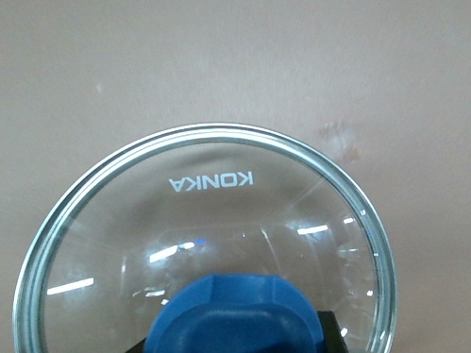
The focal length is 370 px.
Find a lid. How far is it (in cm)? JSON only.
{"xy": [196, 201], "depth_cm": 18.5}
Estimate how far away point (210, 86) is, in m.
0.242
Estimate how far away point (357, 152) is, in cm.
25.6
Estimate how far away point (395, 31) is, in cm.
25.1
